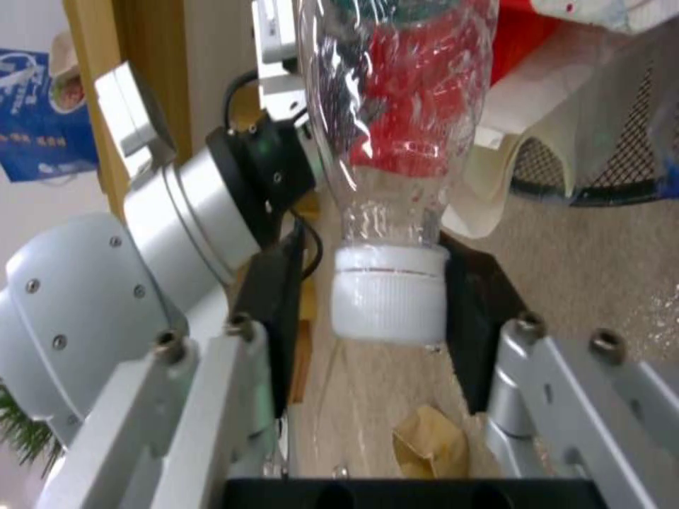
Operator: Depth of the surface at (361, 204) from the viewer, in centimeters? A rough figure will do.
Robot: Looks like 11 centimeters.
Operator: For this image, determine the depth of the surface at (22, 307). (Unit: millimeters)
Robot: 196 millimeters, roughly.
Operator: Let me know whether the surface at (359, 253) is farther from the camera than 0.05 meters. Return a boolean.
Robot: true
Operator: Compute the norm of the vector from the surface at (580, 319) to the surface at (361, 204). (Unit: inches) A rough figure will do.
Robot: They're about 16 inches apart.
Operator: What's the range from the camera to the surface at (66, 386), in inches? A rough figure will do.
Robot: 8 inches or so.
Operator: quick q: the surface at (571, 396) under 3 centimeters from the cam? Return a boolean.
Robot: false
